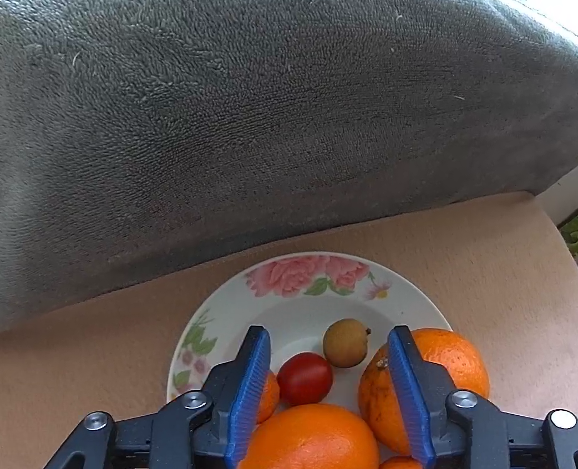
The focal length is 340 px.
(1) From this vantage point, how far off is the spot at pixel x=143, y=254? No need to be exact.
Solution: 7 in.
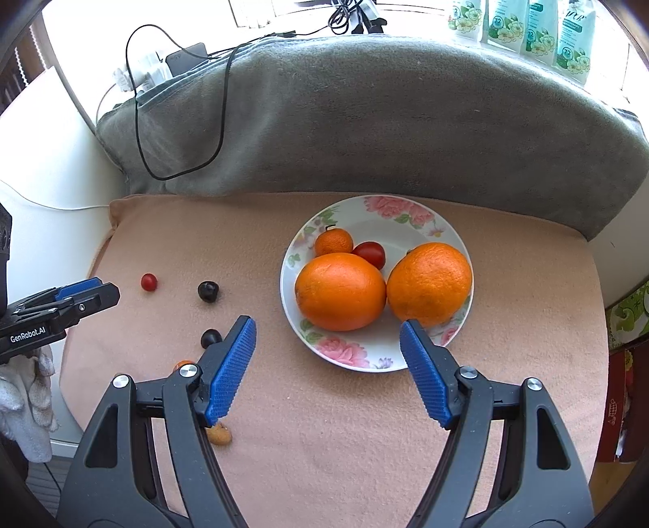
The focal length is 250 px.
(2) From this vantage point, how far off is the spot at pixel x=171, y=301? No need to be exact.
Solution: 11 in.
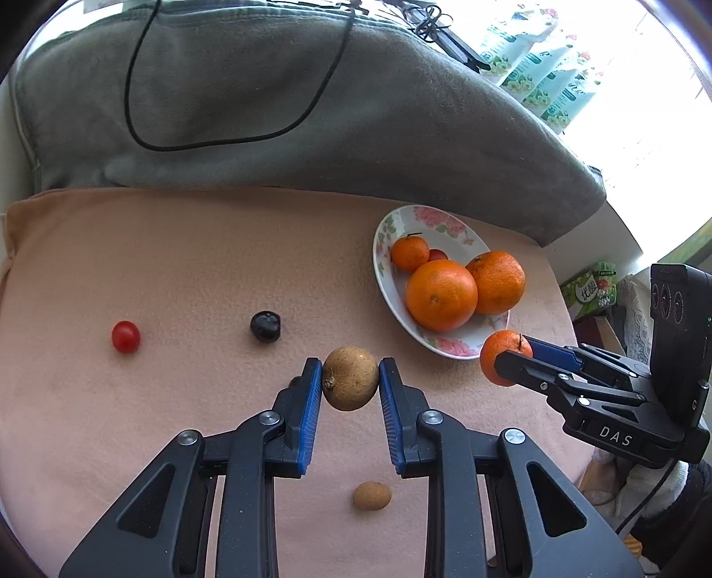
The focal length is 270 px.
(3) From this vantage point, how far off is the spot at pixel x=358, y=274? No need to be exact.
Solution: 10 in.
